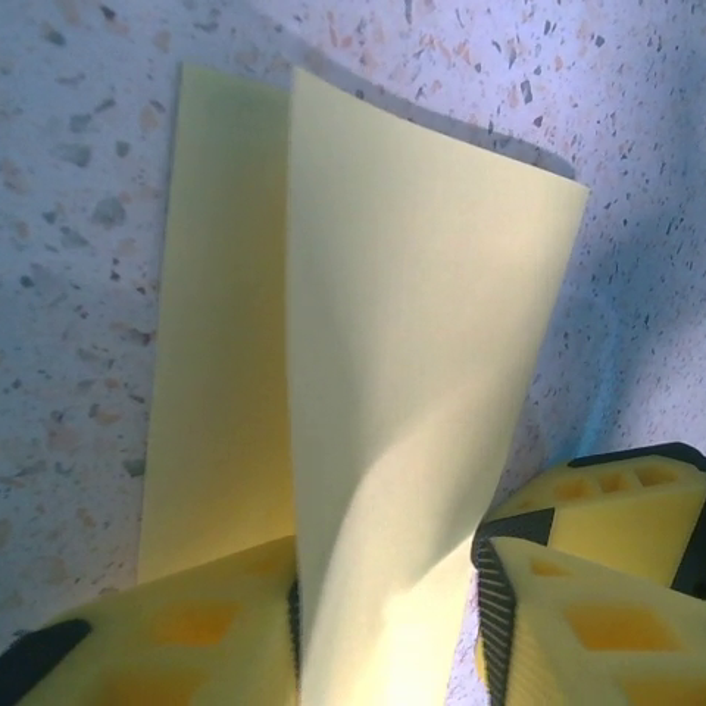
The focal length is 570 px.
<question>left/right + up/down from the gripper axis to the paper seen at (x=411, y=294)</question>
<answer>Shift it 1 mm to the right and 33 mm up.</answer>
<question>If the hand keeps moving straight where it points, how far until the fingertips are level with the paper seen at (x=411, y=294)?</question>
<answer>Looks like 33 mm.</answer>
